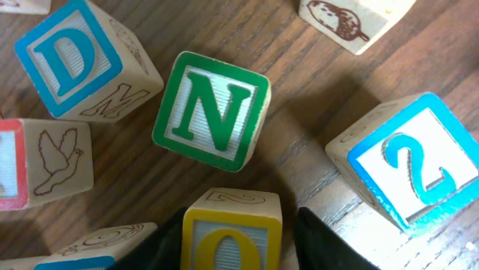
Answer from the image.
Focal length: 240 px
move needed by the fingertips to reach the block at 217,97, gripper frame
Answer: 0.6 cm to the left, then 5.1 cm up, then 0.2 cm back
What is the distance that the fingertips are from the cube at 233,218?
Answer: roughly 2.7 cm
